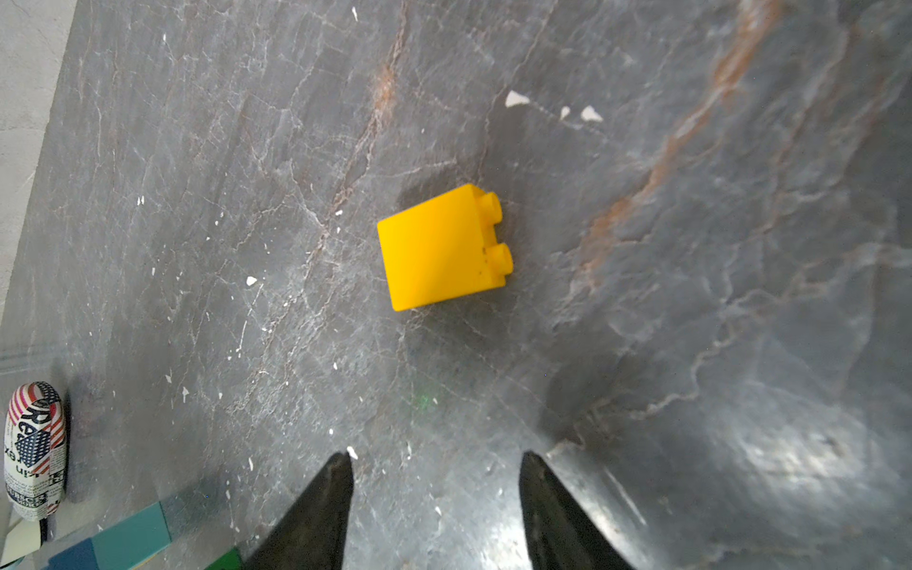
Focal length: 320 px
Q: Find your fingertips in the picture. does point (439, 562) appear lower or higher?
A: lower
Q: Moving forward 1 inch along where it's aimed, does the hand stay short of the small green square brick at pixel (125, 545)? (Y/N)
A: Y
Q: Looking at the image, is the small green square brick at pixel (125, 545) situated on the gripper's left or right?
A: left
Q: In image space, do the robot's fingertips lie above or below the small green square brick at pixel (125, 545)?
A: above
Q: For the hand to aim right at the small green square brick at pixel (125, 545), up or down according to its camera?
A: down
